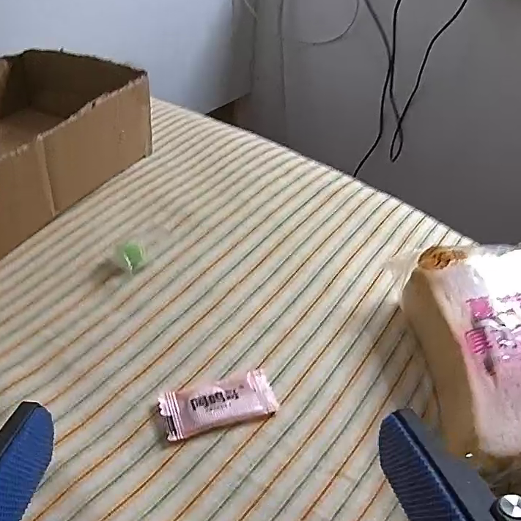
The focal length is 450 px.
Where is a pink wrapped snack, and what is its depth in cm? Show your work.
Position in the image: (216, 404)
Endpoints: (160, 420), (272, 390)
Apparent span = sqrt((272 - 160)^2 + (420 - 390)^2) = 116 px
Physical span: about 5.0 cm
Depth = focal length * physical span / apparent span = 450 * 5.0 / 116 = 19.4 cm
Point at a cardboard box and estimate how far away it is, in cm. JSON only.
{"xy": [61, 148], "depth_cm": 24.1}
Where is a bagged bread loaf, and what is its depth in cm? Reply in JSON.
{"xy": [510, 354], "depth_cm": 15.8}
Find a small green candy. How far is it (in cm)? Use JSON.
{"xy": [129, 255], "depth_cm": 23.6}
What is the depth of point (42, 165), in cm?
23.5
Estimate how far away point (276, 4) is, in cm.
55.7
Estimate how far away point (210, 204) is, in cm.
27.9
